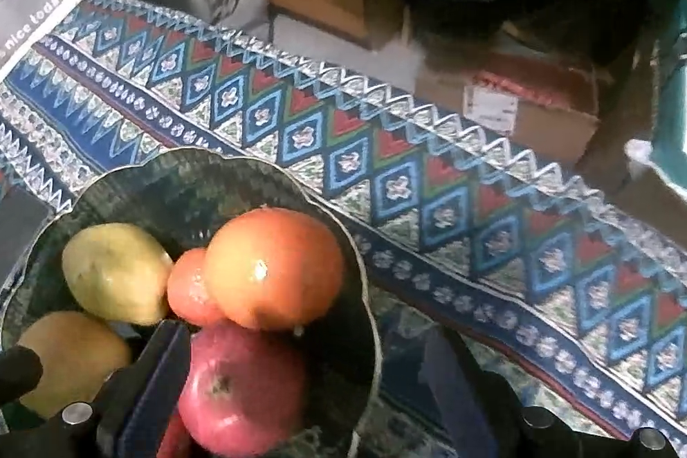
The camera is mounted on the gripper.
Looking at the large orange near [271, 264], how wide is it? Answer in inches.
2.5 inches
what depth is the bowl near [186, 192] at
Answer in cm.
27.6 centimetres
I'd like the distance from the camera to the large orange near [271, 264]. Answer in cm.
18.3 centimetres
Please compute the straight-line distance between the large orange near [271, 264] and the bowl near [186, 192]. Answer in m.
0.119 metres
